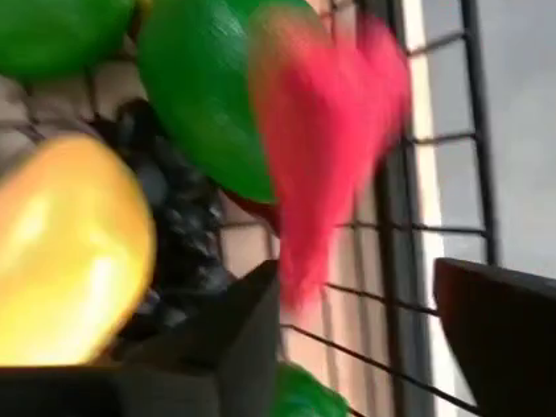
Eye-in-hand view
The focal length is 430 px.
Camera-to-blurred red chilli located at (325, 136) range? 8.8 cm
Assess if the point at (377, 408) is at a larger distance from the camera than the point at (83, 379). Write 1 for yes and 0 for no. 1
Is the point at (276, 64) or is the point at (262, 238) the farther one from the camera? The point at (262, 238)
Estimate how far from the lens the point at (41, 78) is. 15.5 cm
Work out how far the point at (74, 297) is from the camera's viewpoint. 11.6 cm
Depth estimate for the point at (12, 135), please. 17.9 cm
